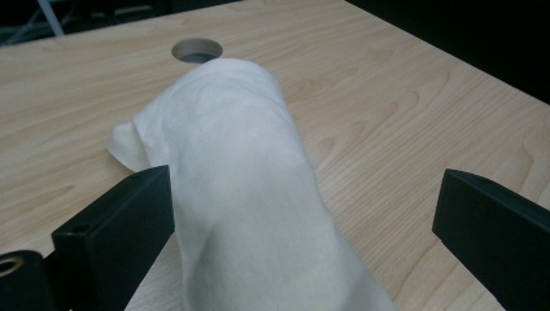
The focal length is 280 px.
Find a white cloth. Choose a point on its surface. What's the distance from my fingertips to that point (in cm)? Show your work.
Where the fingertips would meet: pixel (299, 174), depth ≈ 11.4 cm
White cloth: pixel (270, 258), depth ≈ 10.0 cm
Ahead = object depth − fingertip depth = 10.0 − 11.4 = -1.4 cm
Right of the fingertips ≈ -1.1 cm
Down from the fingertips ≈ 2.9 cm
Total distance = √(ahead² + right² + down²) = √((-1.4)² + (-1.1)² + 2.9²) = 3.4 cm
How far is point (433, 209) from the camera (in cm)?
18.3
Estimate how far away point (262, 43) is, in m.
0.303
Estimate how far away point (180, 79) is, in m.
0.173
